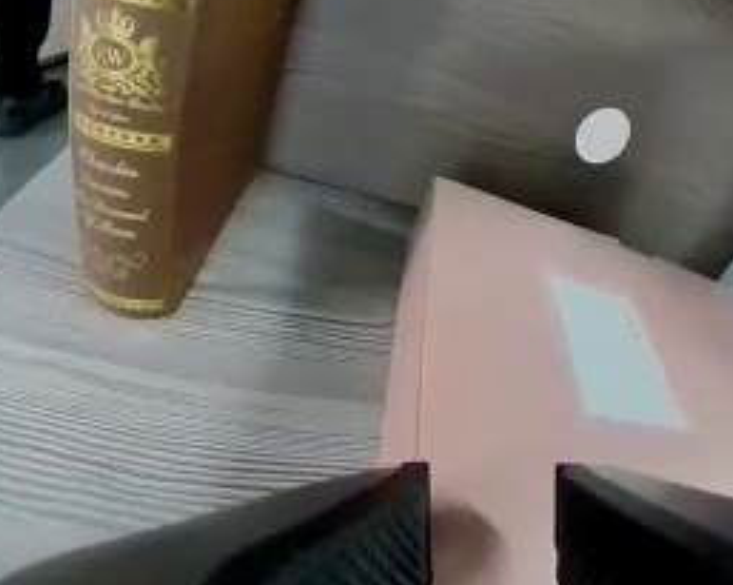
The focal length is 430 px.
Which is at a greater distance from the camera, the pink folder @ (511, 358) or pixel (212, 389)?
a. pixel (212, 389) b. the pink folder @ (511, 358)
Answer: a
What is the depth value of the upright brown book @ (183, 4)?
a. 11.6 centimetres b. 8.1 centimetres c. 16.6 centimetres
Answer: a
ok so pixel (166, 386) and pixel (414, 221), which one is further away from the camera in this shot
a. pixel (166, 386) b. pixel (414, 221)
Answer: b
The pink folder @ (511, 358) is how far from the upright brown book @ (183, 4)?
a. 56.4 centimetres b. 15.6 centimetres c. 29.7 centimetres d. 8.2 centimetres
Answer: b
